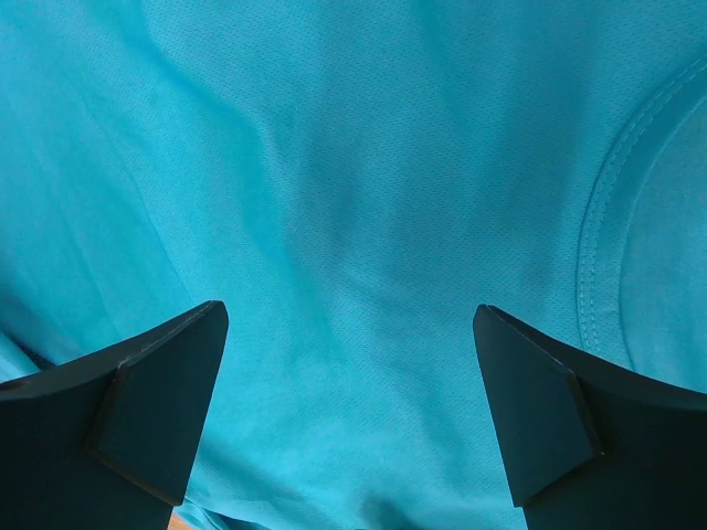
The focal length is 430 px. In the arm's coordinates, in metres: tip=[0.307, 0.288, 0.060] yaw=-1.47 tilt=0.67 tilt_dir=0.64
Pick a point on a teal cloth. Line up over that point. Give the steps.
Teal cloth: at (357, 171)
Going straight down, the gripper lands at: (386, 278)
Error right in the image ≈ -0.013 m
Error up in the image ≈ 0.044 m
Image right, in the arm's axes = (cos(yaw), sin(yaw)) = (cos(-1.47), sin(-1.47)) = (0.101, -0.995)
Image up, in the arm's axes = (-sin(yaw), cos(yaw)) = (0.995, 0.101)
Move = error right * image right + error up * image up = -0.013 * (0.101, -0.995) + 0.044 * (0.995, 0.101) = (0.042, 0.017) m
Target = tip + move = (0.307, 0.288) + (0.042, 0.017) = (0.349, 0.305) m
Length of the move = sqrt(0.042^2 + 0.017^2) = 0.045 m
Lined up before moving (within 0.02 m)? 0.045 >= 0.02, so no
